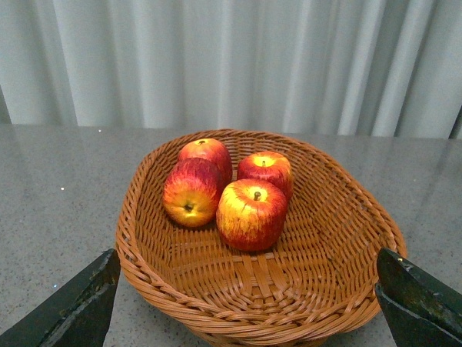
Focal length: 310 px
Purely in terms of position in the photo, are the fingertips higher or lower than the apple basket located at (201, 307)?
higher
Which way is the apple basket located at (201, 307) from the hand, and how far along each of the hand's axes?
0.7 inches left, 3.2 inches down and 1.8 inches forward
